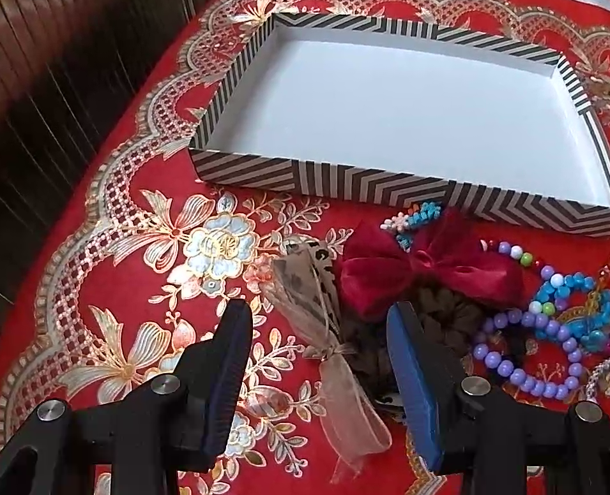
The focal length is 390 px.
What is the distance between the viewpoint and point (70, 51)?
1.275 ft

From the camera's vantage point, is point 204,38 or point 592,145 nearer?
point 592,145

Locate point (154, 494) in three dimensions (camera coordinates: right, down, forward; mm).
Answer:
(-25, 41, 52)

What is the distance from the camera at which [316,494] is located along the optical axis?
0.181 meters

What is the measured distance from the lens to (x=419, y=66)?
14.21 inches

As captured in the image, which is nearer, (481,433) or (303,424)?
(481,433)

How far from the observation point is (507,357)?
0.658 feet

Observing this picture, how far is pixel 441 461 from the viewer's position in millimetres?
65

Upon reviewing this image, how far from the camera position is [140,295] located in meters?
0.250

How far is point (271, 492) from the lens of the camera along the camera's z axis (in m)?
0.183

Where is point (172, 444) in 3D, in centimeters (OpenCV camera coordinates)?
(-2.6, 3.9, 6.8)

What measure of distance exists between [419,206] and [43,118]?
0.423 meters

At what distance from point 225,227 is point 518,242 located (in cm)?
20.7

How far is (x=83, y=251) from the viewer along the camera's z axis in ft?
0.891

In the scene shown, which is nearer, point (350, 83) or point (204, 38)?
point (350, 83)

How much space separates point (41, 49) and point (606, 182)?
0.586 m

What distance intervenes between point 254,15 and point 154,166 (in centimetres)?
26.6

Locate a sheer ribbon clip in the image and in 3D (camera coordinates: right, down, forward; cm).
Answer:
(323, 312), at (0.9, 3.4, 20.2)
